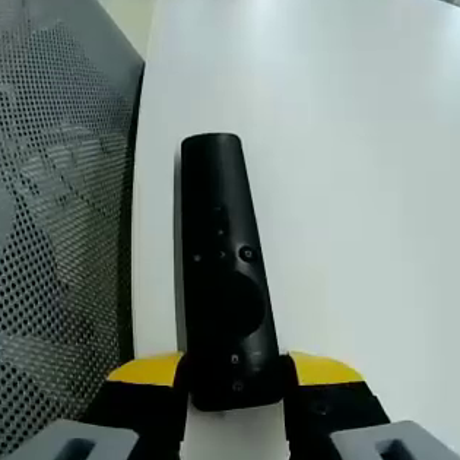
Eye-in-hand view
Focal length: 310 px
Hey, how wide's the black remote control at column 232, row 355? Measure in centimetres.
3.5 centimetres

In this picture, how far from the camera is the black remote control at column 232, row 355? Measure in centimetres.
11.1 centimetres

